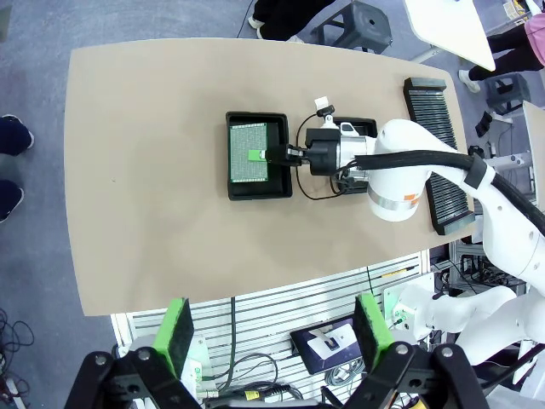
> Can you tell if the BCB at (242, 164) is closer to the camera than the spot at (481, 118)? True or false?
True.
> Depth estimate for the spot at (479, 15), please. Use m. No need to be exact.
2.41 meters.
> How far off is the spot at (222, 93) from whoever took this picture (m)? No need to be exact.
0.65 meters.
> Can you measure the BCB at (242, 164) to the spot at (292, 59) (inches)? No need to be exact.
12 inches.
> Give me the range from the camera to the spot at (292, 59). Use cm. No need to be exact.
71 centimeters.
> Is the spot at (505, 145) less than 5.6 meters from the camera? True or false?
True.
